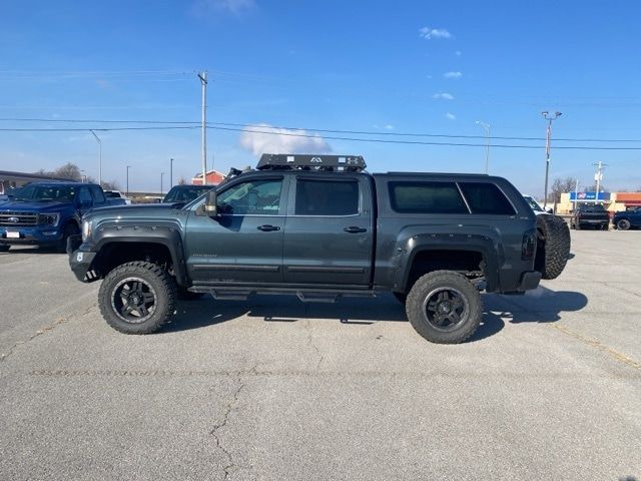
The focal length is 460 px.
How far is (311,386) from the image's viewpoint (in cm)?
404

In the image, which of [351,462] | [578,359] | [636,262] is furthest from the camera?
[636,262]

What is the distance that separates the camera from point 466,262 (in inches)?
226

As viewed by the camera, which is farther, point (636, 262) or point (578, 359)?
point (636, 262)

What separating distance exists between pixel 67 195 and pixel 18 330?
8.87m

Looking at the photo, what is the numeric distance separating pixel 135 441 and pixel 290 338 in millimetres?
2445

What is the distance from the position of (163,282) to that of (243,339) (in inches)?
45.1

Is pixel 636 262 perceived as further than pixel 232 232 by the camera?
Yes

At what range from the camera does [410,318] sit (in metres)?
5.34

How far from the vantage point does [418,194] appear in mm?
5547

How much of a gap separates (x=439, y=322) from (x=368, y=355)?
1.04 metres

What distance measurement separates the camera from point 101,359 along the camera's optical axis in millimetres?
4562

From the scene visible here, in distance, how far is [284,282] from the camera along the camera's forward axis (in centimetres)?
548

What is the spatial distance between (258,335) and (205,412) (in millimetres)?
1930

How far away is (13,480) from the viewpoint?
2656 mm

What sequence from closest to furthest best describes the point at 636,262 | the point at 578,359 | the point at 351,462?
the point at 351,462 → the point at 578,359 → the point at 636,262

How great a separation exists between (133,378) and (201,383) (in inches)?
24.6

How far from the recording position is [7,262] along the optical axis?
10.7 metres

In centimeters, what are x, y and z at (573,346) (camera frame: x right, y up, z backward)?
(291, -122, -532)

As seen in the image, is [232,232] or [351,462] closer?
[351,462]

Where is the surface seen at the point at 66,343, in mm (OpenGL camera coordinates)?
(-2736, -1106, -4980)

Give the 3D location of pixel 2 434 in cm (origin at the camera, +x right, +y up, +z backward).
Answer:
(-215, -131, -312)

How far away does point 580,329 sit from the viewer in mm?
6066
